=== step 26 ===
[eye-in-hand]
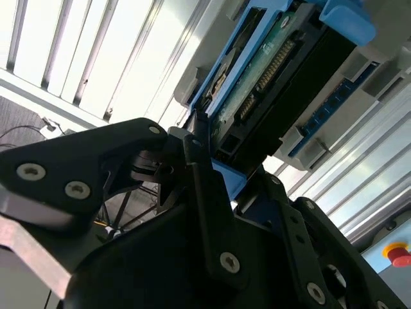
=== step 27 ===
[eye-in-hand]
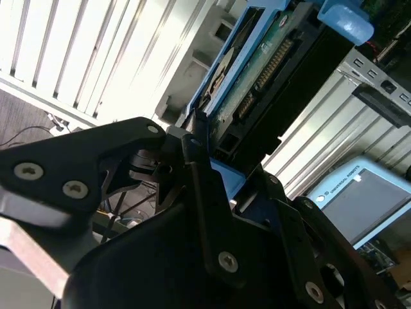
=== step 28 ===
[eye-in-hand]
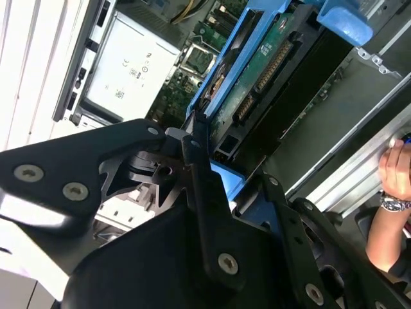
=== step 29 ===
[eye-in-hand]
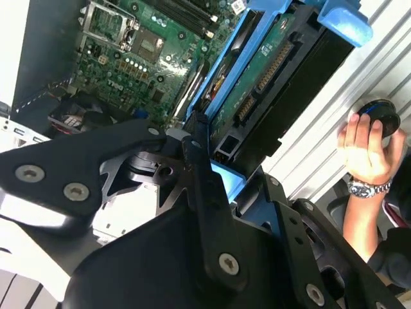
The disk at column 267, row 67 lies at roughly 5 inches from the camera.
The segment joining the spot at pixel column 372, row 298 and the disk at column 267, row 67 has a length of 4 inches.
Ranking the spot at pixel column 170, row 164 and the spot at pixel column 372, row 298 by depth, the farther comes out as the spot at pixel column 170, row 164.
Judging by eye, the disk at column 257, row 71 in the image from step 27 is 5 inches from the camera.
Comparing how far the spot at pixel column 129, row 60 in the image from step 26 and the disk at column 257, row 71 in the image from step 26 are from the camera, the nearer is the disk at column 257, row 71 in the image from step 26.
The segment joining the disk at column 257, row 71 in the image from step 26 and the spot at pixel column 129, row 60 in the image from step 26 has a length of 8 inches.
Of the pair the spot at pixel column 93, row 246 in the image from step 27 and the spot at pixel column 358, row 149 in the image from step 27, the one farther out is the spot at pixel column 358, row 149 in the image from step 27.
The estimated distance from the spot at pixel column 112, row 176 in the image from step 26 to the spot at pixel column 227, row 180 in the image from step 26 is 2 inches.
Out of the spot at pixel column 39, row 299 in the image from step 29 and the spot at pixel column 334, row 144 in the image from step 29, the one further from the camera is the spot at pixel column 39, row 299 in the image from step 29.
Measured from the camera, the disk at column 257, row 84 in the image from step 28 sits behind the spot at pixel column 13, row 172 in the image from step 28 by 2 inches.
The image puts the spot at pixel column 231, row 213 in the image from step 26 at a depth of 3 inches.
